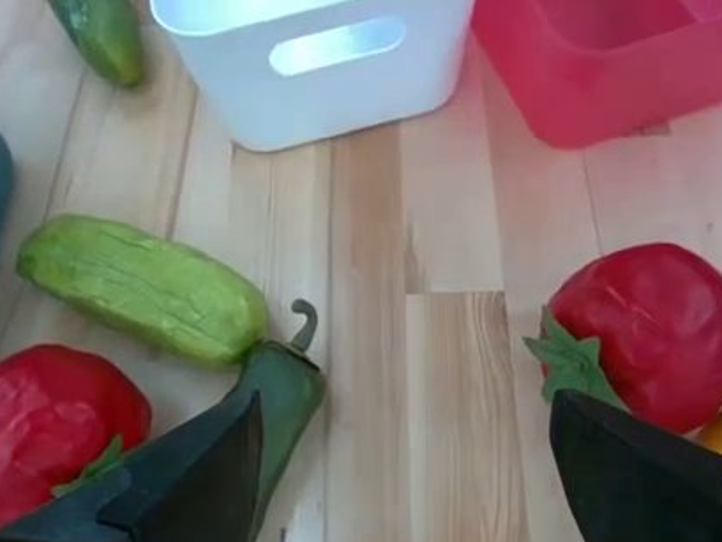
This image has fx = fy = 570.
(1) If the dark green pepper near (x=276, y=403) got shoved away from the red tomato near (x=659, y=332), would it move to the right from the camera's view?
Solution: no
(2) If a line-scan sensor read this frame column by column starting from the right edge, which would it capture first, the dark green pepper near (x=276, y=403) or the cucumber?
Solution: the dark green pepper
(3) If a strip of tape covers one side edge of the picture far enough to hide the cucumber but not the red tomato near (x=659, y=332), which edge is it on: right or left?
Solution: left
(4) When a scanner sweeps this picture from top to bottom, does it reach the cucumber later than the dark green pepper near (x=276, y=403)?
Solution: no
